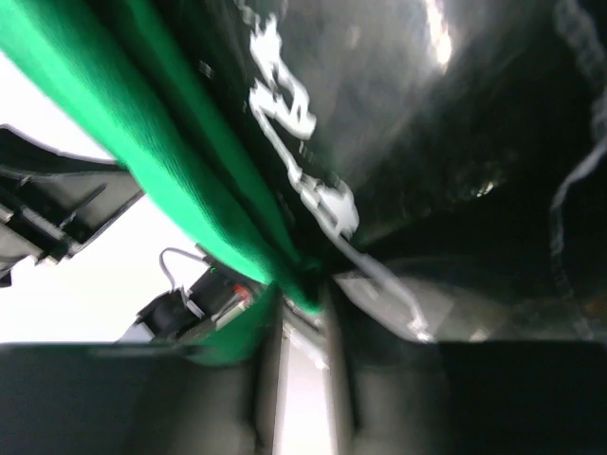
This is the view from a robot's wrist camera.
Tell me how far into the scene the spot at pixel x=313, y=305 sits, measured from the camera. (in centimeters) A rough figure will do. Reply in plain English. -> The spot at pixel x=313, y=305 has a depth from the camera of 14 centimeters.
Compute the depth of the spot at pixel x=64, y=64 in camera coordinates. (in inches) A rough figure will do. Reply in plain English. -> In this image, the depth of the spot at pixel x=64, y=64 is roughly 3 inches.
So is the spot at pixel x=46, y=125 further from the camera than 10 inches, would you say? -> Yes.
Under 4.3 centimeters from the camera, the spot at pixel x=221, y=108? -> No.
